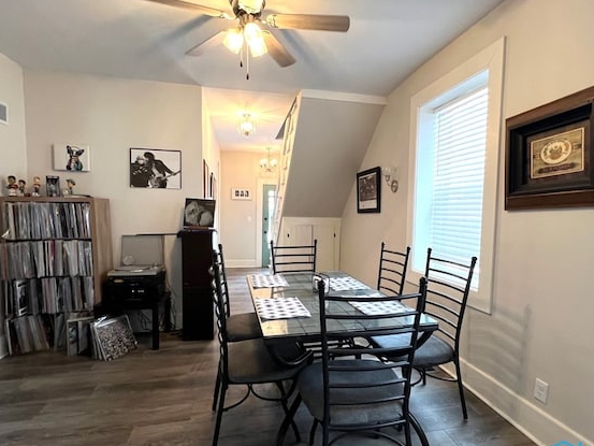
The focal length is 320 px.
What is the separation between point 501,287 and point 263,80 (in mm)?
2748

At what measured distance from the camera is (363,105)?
3.64 meters

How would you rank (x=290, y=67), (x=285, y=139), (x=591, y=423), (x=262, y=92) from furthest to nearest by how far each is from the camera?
(x=285, y=139)
(x=262, y=92)
(x=290, y=67)
(x=591, y=423)

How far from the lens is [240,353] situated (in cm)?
186

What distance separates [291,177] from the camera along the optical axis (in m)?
4.25

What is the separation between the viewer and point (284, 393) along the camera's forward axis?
201 cm

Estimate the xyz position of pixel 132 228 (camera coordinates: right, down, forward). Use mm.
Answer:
(-1672, 60, 3393)

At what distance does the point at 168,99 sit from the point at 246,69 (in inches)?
36.9

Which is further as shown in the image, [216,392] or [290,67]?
[290,67]

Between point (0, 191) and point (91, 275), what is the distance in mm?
1008

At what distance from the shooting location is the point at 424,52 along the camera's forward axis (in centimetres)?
265

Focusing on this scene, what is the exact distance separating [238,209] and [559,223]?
6.26 meters

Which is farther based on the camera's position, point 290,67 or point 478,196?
point 290,67

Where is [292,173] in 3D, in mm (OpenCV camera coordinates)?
(-46, -631, 4194)

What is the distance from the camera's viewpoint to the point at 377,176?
3.73 m

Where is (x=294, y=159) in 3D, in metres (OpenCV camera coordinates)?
(-0.02, -0.78, 4.04)

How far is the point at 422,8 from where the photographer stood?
6.77 feet

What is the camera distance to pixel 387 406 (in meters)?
1.41

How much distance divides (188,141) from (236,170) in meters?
3.78

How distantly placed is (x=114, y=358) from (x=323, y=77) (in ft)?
10.4

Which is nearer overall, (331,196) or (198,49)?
(198,49)

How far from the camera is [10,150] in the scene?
9.87 ft

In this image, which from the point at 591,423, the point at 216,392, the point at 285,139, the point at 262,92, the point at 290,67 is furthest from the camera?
the point at 285,139
